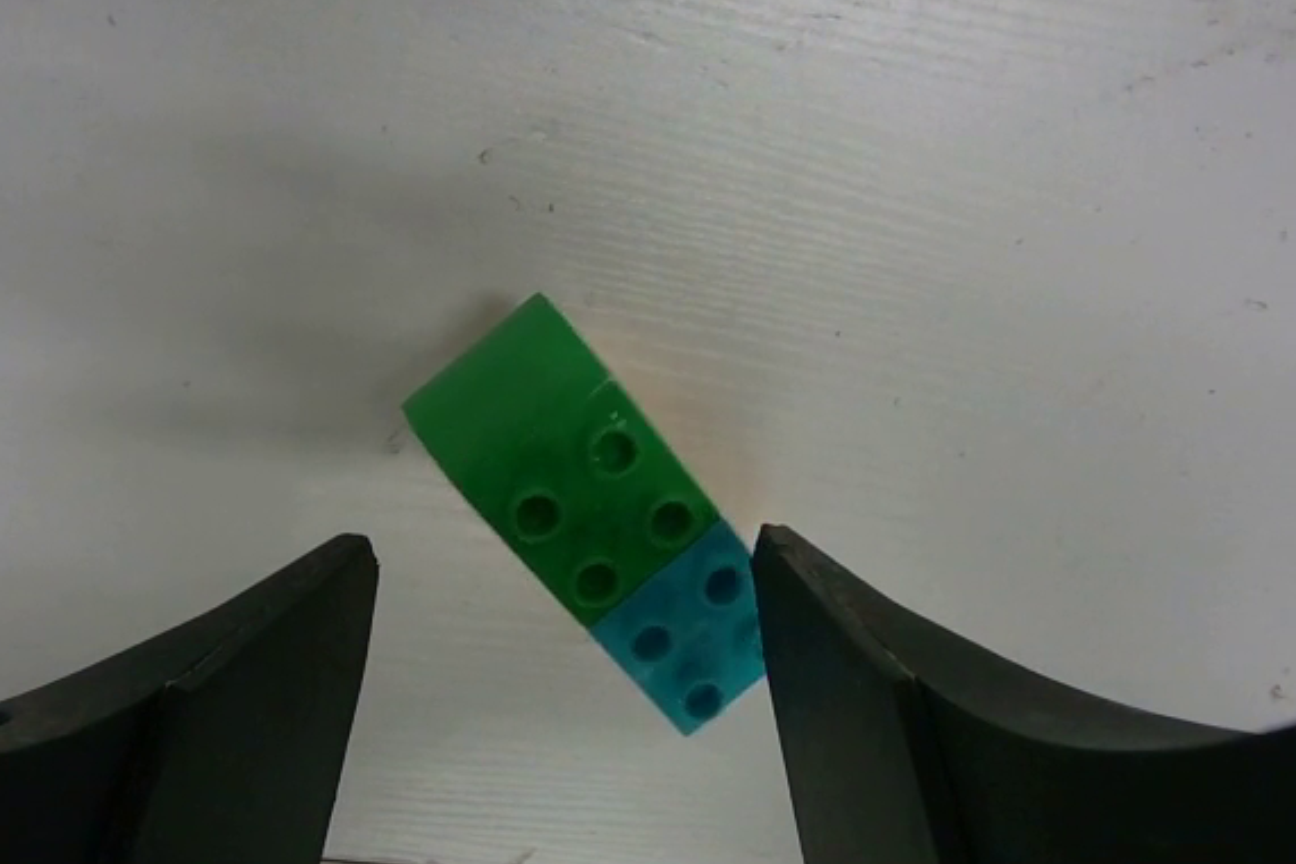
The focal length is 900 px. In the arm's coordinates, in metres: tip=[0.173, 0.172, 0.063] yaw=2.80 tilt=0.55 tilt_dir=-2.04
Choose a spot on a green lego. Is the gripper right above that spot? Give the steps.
Green lego: at (527, 425)
Going straight down, the gripper lands at: (562, 546)
Error right in the picture: about -0.005 m
Error up in the picture: about 0.020 m
Picture right, in the arm's axes = (cos(yaw), sin(yaw)) = (cos(2.80), sin(2.80)) = (-0.942, 0.335)
Picture up, in the arm's axes = (-sin(yaw), cos(yaw)) = (-0.335, -0.942)
Move = error right * picture right + error up * picture up = -0.005 * (-0.942, 0.335) + 0.020 * (-0.335, -0.942) = (-0.002, -0.021) m
New position = tip + move = (0.173, 0.172) + (-0.002, -0.021) = (0.171, 0.151) m
Length of the move = sqrt((-0.002)^2 + (-0.021)^2) = 0.021 m
Lined up (within 0.02 m)? 0.021 >= 0.02, so no
